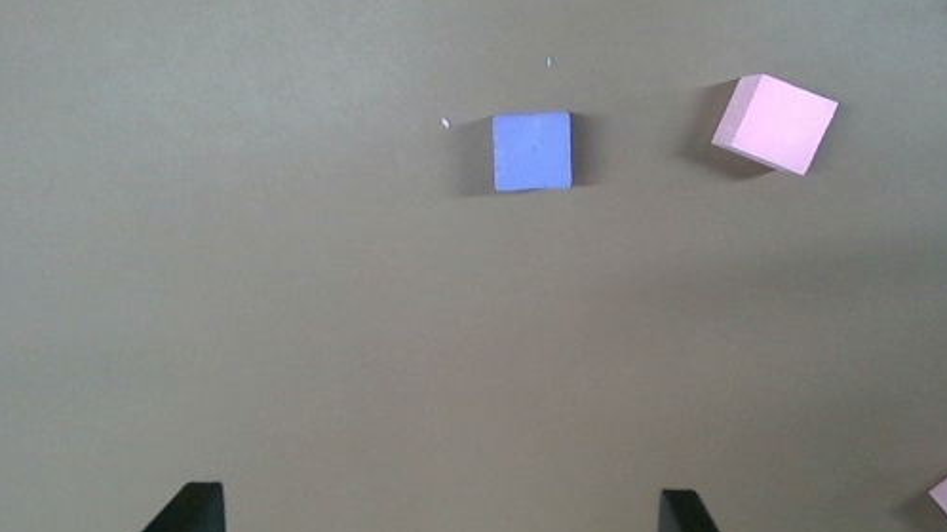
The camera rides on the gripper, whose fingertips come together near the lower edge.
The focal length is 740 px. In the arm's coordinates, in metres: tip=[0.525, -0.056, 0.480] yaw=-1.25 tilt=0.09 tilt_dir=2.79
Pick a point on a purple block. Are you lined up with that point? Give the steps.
Purple block: at (529, 152)
Where the gripper would land: (508, 231)
Error right in the picture ≈ 0.020 m
Error up in the picture ≈ 0.070 m
Picture right, in the arm's axes = (cos(yaw), sin(yaw)) = (cos(-1.25), sin(-1.25)) = (0.315, -0.949)
Picture up, in the arm's axes = (-sin(yaw), cos(yaw)) = (0.949, 0.315)
Move = error right × picture right + error up × picture up = 0.020 × (0.315, -0.949) + 0.070 × (0.949, 0.315) = (0.073, 0.003) m
Goal = tip + move = (0.525, -0.056) + (0.073, 0.003) = (0.598, -0.053) m
Distance to move = √(0.073² + 0.003²) = 0.073 m
Lined up (within 0.02 m)? 0.073 ≥ 0.02, so no
